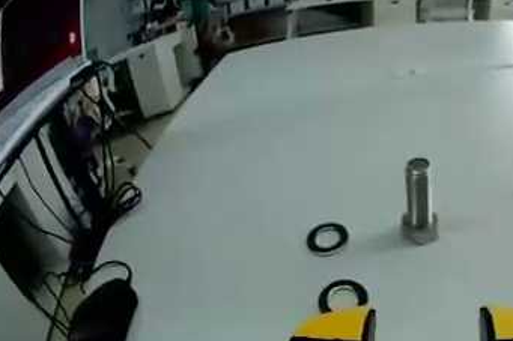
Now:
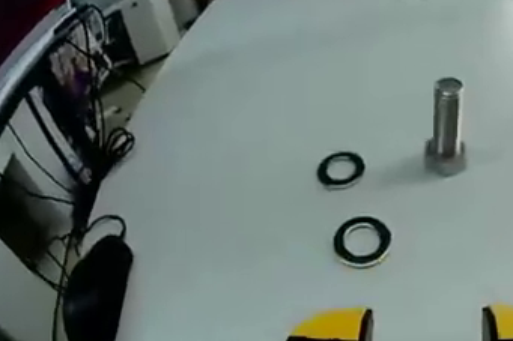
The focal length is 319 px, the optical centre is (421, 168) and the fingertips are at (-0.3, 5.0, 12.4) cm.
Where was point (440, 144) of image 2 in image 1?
[413, 217]
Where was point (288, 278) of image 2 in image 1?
[276, 330]
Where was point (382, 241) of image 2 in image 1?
[360, 301]
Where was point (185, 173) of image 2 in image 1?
[187, 232]
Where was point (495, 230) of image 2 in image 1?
[465, 292]
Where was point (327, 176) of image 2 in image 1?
[314, 244]
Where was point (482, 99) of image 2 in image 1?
[460, 171]
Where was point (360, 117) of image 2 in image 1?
[345, 191]
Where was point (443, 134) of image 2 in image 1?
[415, 208]
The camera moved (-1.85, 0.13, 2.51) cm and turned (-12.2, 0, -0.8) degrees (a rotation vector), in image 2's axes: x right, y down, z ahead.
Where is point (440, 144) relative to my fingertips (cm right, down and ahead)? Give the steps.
In image 1: (413, 217)
Lens distortion: small
Corrected for the turn = (413, 217) rotated by (12.2, 0, 0.8) degrees = (413, 149)
Disparity in x = 413 - 440 = -27 px
Pixels from centre = 413 - 421 = -8 px
Depth = (focal length * move right - pixels from centre * move ahead) / disparity = (319 * (-1.85) - (-8) * 2.51) / (-27) = (-590.15 - (-20.08)) / (-27) = -570.07 / (-27) = 21.1 cm
Right of the camera = (x - centre x) * depth / focal length = (440 - 421) * 21.1 / 319 = 1.3 cm
Down from the camera = (y - centre y) * depth / focal length = (144 - 168) * 21.1 / 319 = -1.6 cm
Offset = (right, down, depth) - fingertips = (1.3, -1.6, 21.1) - (-0.3, 5.0, 12.4) = (1.6, -6.6, 8.7) cm
Between the fingers? no
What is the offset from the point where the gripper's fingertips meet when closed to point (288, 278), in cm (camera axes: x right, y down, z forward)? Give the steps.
In image 1: (276, 330)
Lens distortion: too large to triangulate
Depth: about 17.5 cm
Right of the camera: about -8.2 cm
Down from the camera: about 6.8 cm
Offset = (right, down, depth) - fingertips = (-8.2, 6.8, 17.5) - (-0.3, 5.0, 12.4) = (-7.9, 1.8, 5.1) cm
Between the fingers? no
